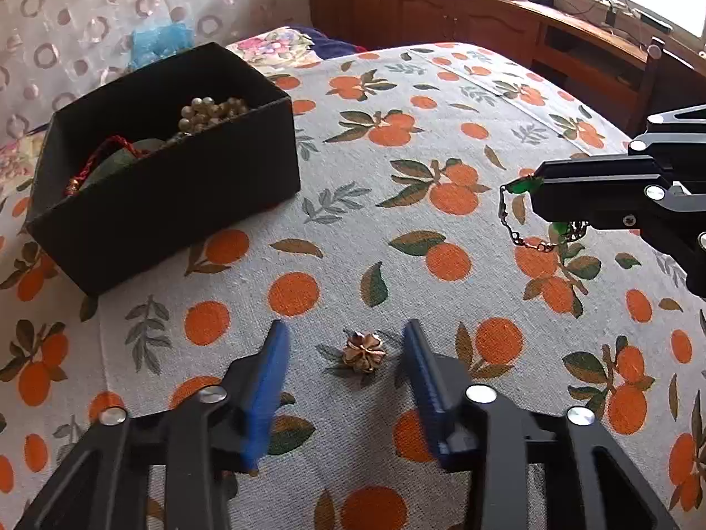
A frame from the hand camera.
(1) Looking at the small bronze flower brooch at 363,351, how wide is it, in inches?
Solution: 0.6 in
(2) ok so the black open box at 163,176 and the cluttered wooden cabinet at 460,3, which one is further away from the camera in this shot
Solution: the cluttered wooden cabinet
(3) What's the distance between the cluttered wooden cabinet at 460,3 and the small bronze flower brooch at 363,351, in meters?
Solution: 1.468 m
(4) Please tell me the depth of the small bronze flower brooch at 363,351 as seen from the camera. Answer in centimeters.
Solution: 12.0 cm
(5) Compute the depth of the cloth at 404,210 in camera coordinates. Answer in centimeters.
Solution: 17.2 cm
